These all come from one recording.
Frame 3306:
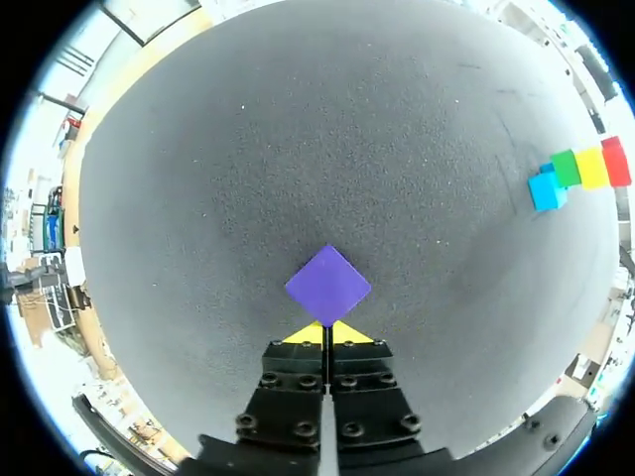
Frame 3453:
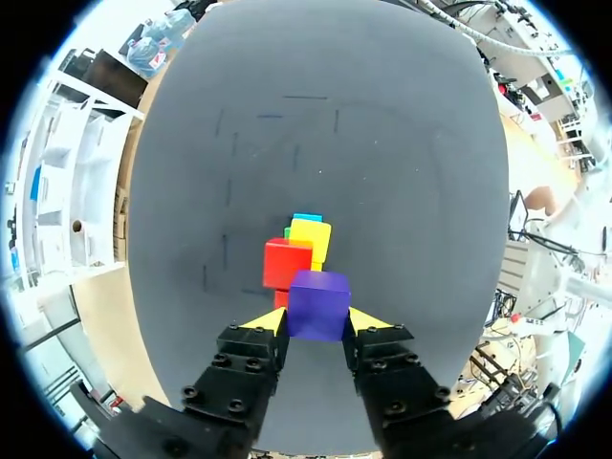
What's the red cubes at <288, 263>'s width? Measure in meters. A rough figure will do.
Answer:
0.03 meters
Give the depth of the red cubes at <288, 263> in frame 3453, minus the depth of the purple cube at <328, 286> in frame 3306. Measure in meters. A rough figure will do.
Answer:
0.03 meters
